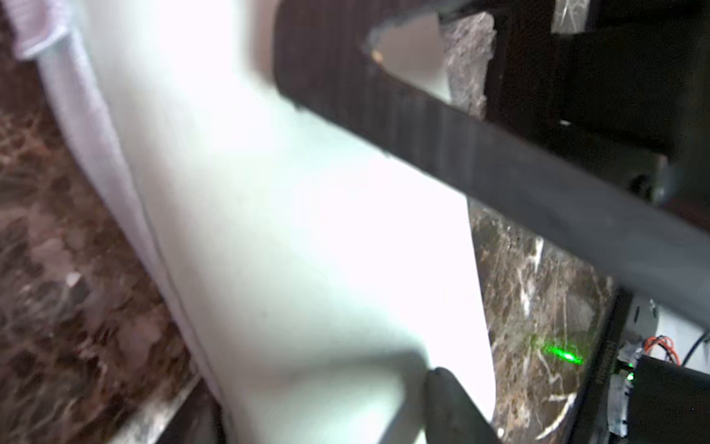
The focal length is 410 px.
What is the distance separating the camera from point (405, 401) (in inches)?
4.02

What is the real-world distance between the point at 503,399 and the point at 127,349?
0.641ft

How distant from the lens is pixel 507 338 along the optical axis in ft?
0.763

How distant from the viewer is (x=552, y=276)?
0.865 feet

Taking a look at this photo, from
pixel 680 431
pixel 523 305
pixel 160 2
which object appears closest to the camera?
pixel 160 2

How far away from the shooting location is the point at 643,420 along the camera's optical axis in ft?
0.941

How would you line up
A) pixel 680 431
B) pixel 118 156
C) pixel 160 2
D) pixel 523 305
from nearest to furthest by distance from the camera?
pixel 160 2 → pixel 118 156 → pixel 523 305 → pixel 680 431

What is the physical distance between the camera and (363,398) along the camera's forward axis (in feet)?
0.320

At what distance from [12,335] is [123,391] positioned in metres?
0.028

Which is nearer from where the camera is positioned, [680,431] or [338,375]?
[338,375]

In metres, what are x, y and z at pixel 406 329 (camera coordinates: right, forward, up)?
(0.011, 0.099, -0.022)

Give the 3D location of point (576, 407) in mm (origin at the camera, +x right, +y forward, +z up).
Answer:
(137, 295, -106)

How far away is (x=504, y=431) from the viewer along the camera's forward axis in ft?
0.782

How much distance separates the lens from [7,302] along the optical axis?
8.1cm

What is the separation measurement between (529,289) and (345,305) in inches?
7.16

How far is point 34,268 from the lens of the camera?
0.084m

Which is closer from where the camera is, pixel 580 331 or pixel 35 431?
pixel 35 431

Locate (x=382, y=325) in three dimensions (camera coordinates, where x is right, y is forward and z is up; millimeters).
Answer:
(5, 95, -20)

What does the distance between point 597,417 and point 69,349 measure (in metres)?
0.300

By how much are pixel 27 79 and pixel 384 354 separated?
93mm

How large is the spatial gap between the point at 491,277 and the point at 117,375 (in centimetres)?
16.7

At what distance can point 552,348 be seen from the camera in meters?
0.272
